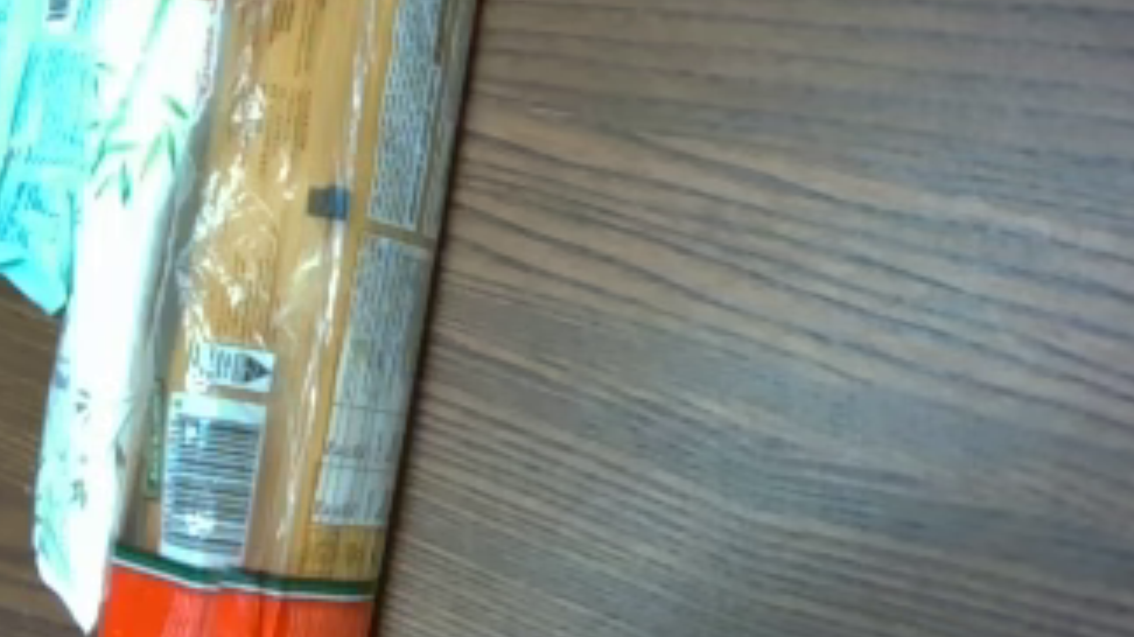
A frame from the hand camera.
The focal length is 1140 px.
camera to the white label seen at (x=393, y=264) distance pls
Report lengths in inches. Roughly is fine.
I'd estimate 13 in.
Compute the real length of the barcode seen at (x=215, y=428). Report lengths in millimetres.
Probably 44 mm.
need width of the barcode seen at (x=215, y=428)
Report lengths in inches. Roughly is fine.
roughly 1 in
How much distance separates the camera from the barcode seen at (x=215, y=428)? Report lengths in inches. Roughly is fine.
Close to 12 in.
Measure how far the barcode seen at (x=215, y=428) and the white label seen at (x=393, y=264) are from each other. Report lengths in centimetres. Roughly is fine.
Approximately 7 cm.
